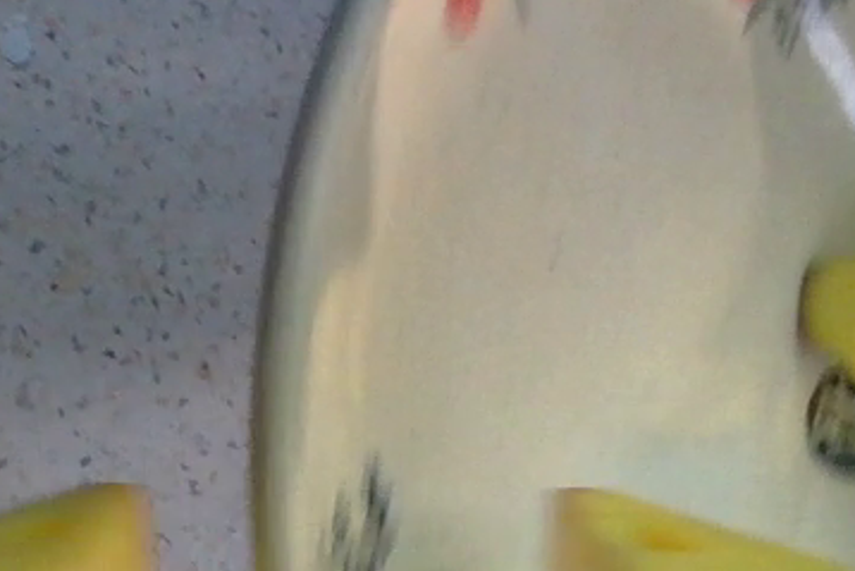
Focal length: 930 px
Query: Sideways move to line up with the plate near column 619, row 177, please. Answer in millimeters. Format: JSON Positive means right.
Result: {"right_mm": 36}
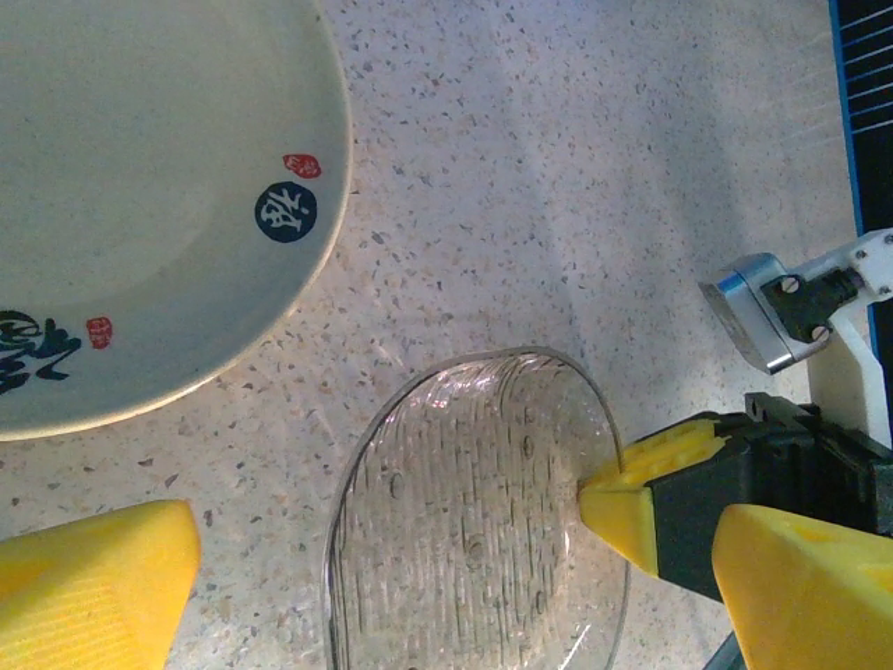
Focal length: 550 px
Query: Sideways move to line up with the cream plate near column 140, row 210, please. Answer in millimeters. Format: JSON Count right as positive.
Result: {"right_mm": -79}
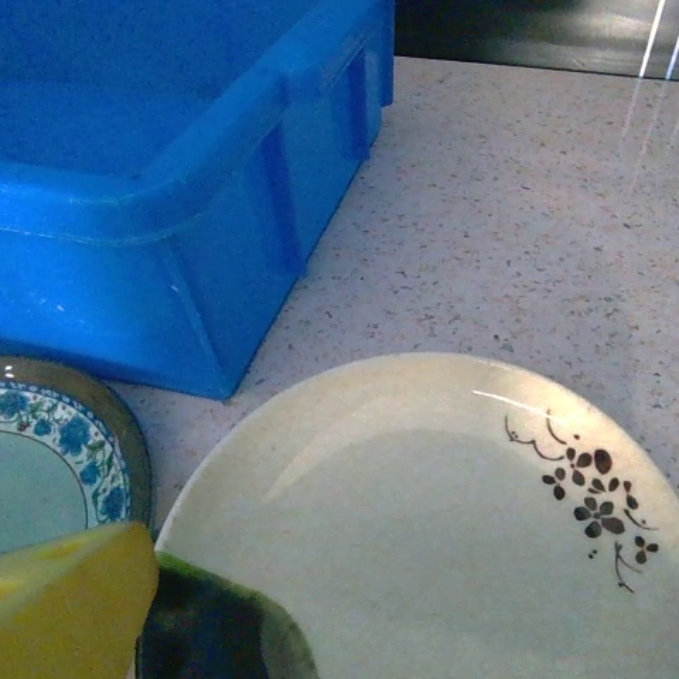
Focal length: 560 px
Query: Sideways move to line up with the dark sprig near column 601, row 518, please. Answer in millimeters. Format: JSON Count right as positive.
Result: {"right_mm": 56}
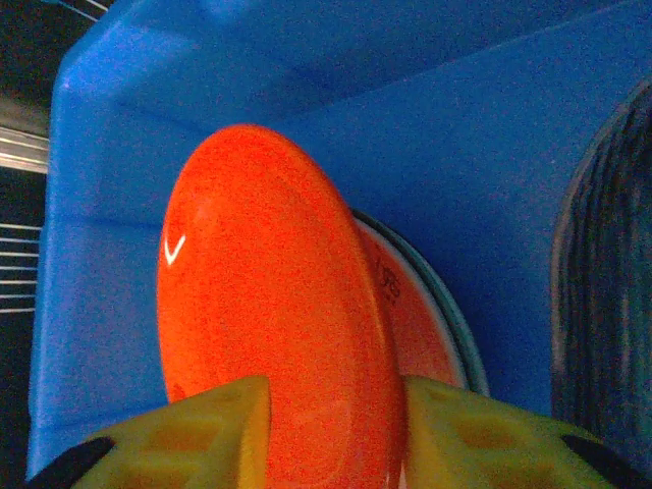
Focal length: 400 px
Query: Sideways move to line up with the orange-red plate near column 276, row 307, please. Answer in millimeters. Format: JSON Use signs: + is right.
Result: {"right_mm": -18}
